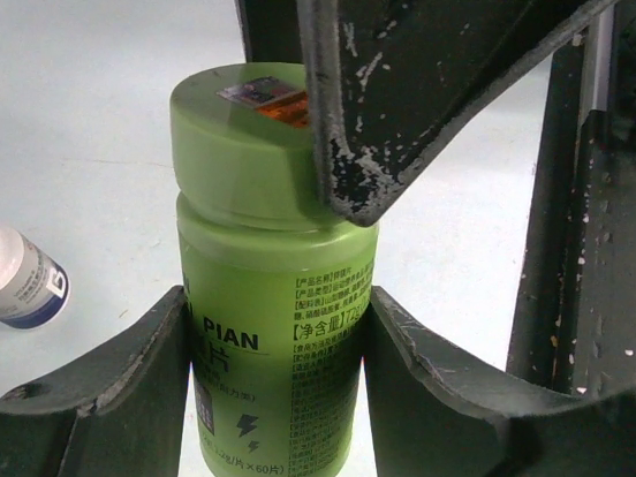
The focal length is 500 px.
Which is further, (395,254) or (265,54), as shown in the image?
(395,254)

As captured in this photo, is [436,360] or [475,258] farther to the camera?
[475,258]

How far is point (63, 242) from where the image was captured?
35.2cm

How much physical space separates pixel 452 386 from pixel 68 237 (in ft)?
1.13

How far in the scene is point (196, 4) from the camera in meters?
0.47

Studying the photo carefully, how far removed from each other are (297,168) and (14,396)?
6.0 cm

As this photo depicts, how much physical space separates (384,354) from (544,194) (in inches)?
11.55

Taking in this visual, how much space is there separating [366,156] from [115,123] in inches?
14.62

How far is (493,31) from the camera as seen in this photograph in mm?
80

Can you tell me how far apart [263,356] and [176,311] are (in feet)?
0.08

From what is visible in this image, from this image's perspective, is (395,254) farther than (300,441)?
Yes

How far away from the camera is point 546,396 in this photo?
74 millimetres

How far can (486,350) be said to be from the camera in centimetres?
30.9

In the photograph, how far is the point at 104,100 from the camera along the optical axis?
41.4 cm

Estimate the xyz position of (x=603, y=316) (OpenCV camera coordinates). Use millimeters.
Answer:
(175, 48, 315)

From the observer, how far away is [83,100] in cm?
41.5

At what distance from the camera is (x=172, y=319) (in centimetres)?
11.4

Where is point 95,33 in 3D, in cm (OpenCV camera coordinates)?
(-21.1, -19.4, 45.4)

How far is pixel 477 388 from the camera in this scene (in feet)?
0.25

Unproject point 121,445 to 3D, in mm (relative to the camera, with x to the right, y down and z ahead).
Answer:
(-32, 33, 78)

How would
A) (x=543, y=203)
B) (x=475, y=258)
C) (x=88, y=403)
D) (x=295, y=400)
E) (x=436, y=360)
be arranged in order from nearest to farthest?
(x=88, y=403)
(x=436, y=360)
(x=295, y=400)
(x=475, y=258)
(x=543, y=203)

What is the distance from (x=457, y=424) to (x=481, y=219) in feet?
0.98

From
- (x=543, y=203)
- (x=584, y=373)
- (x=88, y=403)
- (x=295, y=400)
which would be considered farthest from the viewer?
(x=543, y=203)
